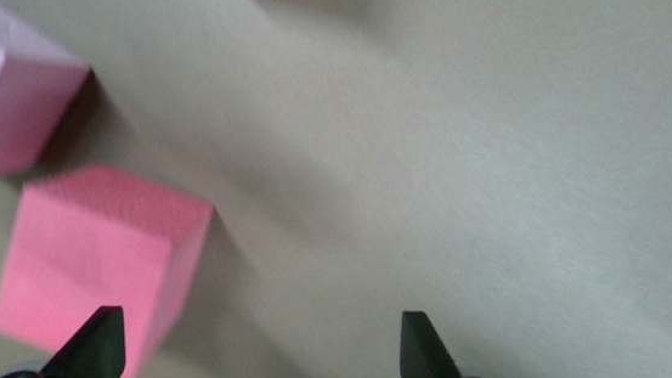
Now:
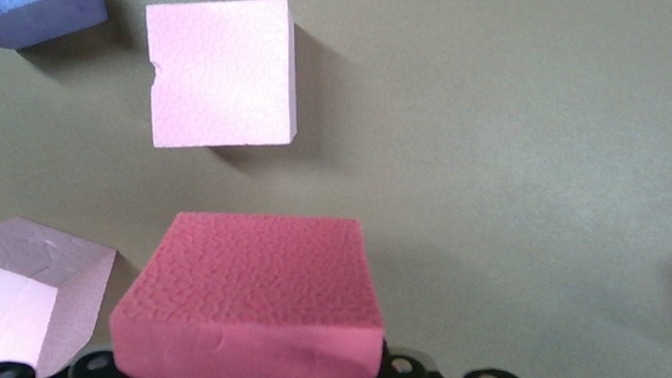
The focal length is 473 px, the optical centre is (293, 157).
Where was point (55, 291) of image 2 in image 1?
[2, 53]
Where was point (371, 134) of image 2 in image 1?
[428, 8]
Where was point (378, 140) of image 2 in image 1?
[434, 18]
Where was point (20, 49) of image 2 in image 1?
out of view
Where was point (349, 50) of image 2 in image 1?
out of view
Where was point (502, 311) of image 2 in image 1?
[513, 259]
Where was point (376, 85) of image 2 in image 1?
out of view
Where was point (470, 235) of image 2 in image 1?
[505, 160]
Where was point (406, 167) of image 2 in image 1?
[456, 59]
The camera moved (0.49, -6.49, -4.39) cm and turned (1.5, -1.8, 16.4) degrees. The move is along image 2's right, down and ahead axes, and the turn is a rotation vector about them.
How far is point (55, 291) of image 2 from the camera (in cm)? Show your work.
Match in image 1: (2, 53)
Lens distortion: small
With the camera's turn undone = (2, 53) rotated by (-1.5, 1.8, -16.4) degrees = (8, 150)
Parallax in y = 150 - 291 = -141 px
Pixels from centre = 150 - 157 = -7 px
Depth = (focal length * move down - pixels from centre * move ahead) / parallax = (473 * (-6.49) - (-7) * (-4.39)) / (-141) = (-3069.77 - 30.73) / (-141) = -3100.5 / (-141) = 22.0 cm
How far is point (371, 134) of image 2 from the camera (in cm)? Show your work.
Match in image 1: (428, 8)
Lens distortion: small
With the camera's turn undone = (428, 8) rotated by (-1.5, 1.8, -16.4) degrees = (397, -14)
Parallax in y = -14 - 134 = -148 px
Pixels from centre = -14 - 157 = -171 px
Depth = (focal length * move down - pixels from centre * move ahead) / parallax = (473 * (-6.49) - (-171) * (-4.39)) / (-148) = (-3069.77 - 750.69) / (-148) = -3820.46 / (-148) = 25.8 cm
